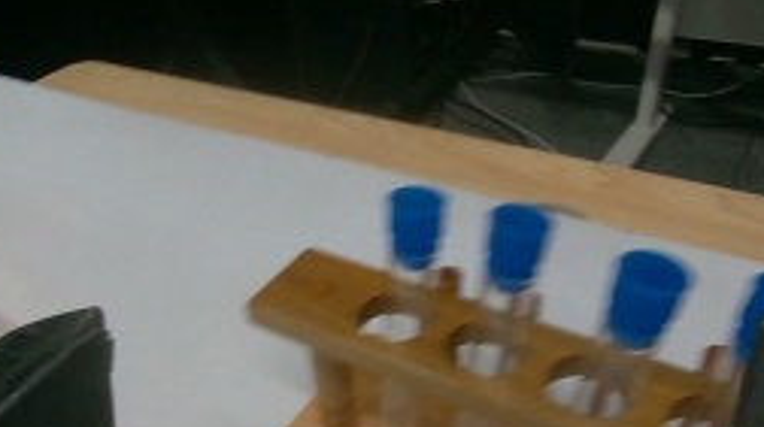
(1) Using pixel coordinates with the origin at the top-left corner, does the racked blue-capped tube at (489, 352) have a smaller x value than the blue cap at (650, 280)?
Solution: yes
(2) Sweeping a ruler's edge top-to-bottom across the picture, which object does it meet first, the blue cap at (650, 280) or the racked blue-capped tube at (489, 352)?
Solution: the blue cap
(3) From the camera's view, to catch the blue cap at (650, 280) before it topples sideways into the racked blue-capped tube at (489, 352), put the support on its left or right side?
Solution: left
